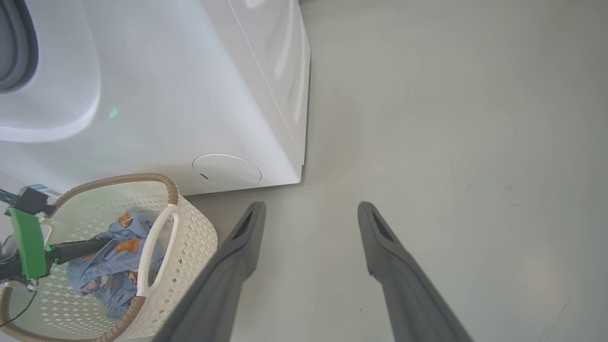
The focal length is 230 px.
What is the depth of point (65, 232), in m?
0.38
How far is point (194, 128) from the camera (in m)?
0.28
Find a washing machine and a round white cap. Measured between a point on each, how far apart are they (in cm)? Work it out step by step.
Washing machine: pixel (190, 95), depth ~ 23.8 cm
Round white cap: pixel (226, 170), depth ~ 37.1 cm
Offset across the image ~ 7.9 cm
Depth offset = 37.1 - 23.8 = 13.3 cm
Total distance = sqrt(offset across the image**2 + depth offset**2) = sqrt(7.9**2 + 13.3**2) = 15.5 cm
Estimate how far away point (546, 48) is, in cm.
40.9
